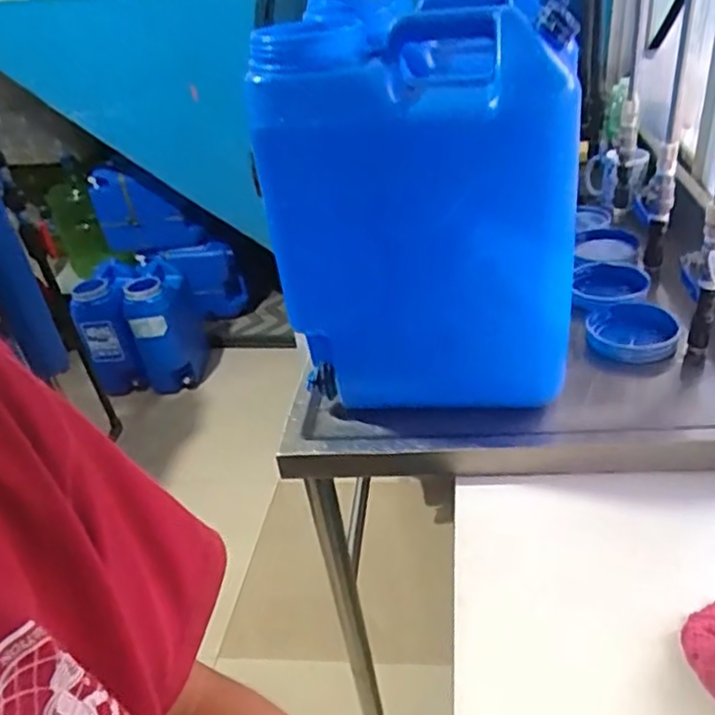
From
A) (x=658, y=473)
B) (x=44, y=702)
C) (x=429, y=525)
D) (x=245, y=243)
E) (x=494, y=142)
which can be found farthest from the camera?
(x=245, y=243)

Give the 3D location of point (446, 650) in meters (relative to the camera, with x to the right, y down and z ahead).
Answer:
(0.255, 0.841, 1.841)

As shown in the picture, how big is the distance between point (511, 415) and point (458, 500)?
5.20 inches

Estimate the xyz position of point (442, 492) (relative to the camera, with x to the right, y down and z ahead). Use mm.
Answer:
(245, 390, 1886)

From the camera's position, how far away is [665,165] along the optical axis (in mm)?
965

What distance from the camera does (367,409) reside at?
0.855m

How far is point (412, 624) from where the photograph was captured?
190.2cm

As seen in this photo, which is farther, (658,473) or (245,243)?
(245,243)

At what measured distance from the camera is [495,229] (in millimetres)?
706

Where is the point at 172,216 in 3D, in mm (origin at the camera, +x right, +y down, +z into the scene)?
(-732, -556, 2785)

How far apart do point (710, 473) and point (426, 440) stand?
0.330 meters

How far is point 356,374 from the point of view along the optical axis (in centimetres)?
85.2

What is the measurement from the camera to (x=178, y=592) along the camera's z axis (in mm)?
357

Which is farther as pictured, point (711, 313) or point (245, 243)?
point (245, 243)

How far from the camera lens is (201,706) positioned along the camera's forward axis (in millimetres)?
378

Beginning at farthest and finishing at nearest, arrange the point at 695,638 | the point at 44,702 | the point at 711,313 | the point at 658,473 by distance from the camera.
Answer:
1. the point at 711,313
2. the point at 658,473
3. the point at 695,638
4. the point at 44,702

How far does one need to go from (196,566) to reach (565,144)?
51.2cm

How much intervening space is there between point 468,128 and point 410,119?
58mm

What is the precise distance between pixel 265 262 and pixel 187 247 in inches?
13.76

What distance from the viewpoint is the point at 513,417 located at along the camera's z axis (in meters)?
0.802

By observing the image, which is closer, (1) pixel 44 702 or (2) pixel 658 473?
(1) pixel 44 702

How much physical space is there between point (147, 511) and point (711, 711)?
1.614 ft

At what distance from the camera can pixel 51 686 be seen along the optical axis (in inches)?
9.07
